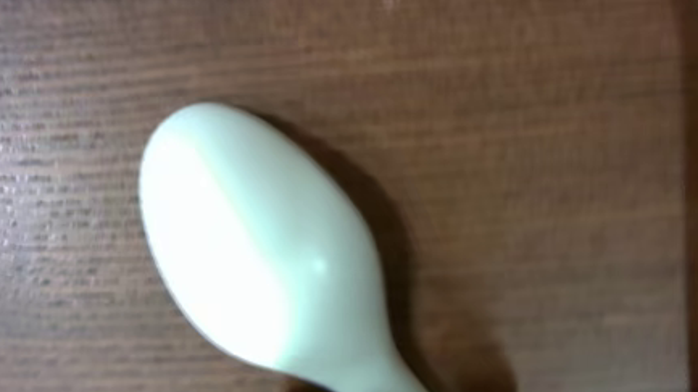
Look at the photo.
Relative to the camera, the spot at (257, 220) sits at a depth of 3.2 inches.
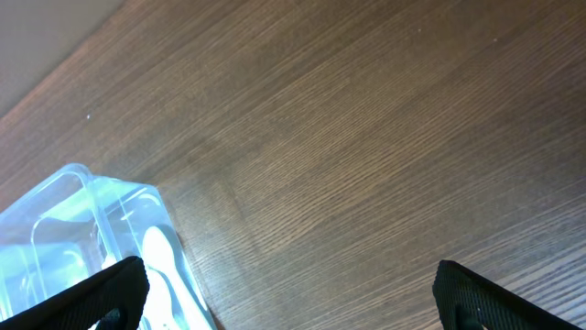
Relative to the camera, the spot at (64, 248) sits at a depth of 14.6 inches.
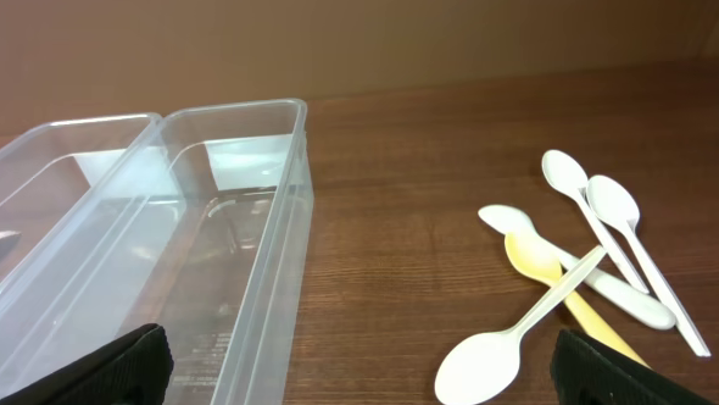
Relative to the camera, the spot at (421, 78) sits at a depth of 23.1 inches.
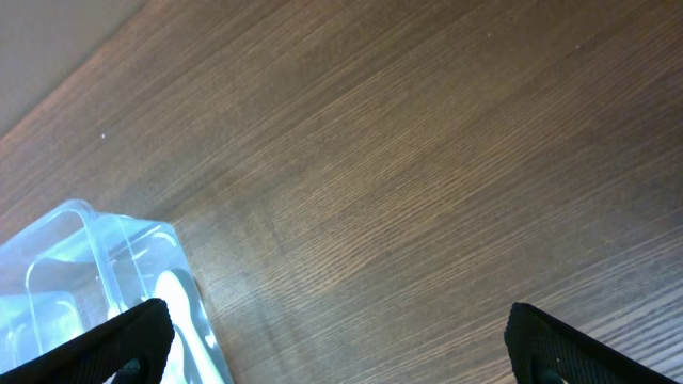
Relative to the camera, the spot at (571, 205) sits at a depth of 9.9 inches.
